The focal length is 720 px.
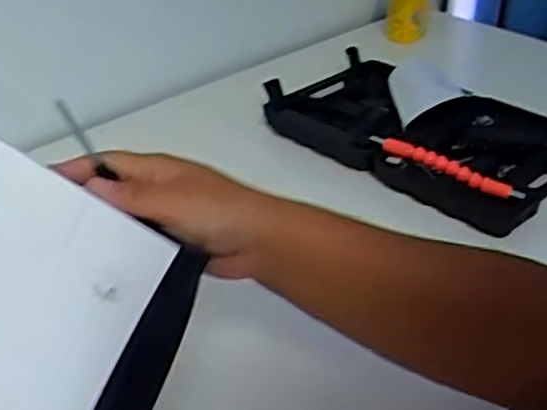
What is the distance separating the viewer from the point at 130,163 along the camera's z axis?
1.395 ft

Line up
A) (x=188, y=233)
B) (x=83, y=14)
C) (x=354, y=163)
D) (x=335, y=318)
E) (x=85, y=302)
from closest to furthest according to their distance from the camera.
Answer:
1. (x=85, y=302)
2. (x=188, y=233)
3. (x=335, y=318)
4. (x=354, y=163)
5. (x=83, y=14)

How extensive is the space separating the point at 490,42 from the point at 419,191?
22.75 inches

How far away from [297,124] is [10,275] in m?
0.56

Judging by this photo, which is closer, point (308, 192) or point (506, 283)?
point (506, 283)

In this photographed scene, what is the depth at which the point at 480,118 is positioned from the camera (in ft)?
2.83

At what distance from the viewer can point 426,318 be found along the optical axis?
44.8 centimetres

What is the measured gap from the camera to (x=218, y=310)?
569mm

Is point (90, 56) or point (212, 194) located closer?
point (212, 194)

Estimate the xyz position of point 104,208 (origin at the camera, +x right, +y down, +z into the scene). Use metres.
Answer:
(-0.089, 0.002, 0.378)

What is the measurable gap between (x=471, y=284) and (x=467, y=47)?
861mm

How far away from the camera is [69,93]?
1.29 metres

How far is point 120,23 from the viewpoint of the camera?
1.08 m

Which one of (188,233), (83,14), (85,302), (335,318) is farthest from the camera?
(83,14)

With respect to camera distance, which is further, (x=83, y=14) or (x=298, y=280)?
(x=83, y=14)

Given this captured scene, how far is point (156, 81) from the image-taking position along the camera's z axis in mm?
1326

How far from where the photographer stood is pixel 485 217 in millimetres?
708

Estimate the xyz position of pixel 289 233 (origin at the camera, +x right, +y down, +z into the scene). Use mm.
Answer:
(10, 17, 424)

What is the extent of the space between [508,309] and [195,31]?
0.83 metres

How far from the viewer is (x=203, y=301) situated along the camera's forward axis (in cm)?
57.1

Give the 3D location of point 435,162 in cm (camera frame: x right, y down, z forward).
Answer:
(16.9, -4.4, 74.2)

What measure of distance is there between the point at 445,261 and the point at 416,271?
2.2 cm

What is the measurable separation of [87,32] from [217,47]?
0.23 metres
